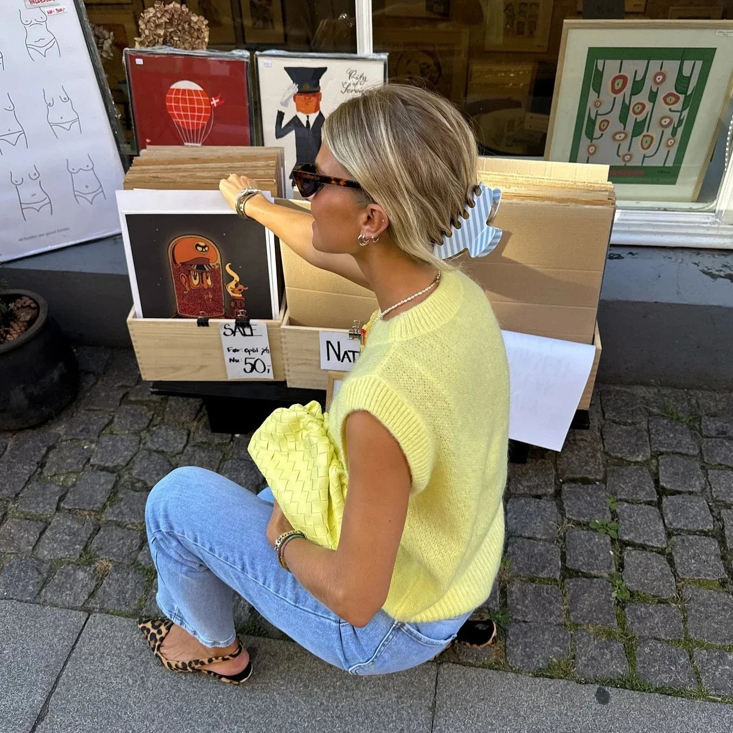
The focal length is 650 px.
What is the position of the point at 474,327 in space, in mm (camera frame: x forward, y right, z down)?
(1385, 229, -83)

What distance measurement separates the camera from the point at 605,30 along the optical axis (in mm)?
3027

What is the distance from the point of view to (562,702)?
212 cm

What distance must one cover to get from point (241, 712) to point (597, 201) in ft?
6.83

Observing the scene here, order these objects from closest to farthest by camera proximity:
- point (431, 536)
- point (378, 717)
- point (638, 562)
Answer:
point (431, 536)
point (378, 717)
point (638, 562)

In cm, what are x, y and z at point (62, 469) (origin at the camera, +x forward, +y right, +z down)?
(294, -137, 46)

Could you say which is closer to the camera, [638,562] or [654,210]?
[638,562]

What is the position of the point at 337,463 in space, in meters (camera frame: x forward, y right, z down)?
(1.61, -0.07, 0.24)

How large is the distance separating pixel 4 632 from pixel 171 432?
106 centimetres

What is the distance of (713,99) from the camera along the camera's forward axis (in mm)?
3174

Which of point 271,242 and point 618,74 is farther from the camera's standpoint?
point 618,74

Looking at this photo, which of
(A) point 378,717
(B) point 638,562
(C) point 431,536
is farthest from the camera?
(B) point 638,562

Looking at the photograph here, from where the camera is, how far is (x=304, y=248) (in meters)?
2.23

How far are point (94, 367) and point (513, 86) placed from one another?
2648 mm

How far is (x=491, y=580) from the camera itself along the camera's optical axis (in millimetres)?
1731

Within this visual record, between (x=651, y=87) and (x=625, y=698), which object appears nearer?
(x=625, y=698)

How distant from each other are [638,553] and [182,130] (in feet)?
8.72

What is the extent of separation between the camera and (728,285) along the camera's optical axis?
3.10 meters

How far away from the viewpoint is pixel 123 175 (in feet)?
11.3

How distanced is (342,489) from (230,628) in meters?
0.83

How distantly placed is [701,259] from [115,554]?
306cm

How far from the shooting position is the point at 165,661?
2.20m

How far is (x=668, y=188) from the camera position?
345 centimetres
